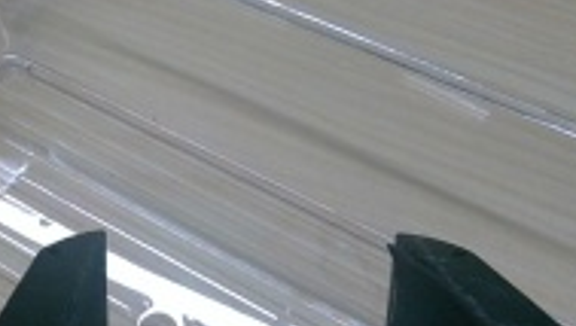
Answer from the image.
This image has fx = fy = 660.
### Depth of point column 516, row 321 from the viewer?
7.7 cm

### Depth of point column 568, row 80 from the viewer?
30.3 cm

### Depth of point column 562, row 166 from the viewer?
27.3 cm

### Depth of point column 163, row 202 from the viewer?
24.0 cm

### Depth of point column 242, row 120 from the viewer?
26.9 cm

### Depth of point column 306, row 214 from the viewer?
24.4 cm

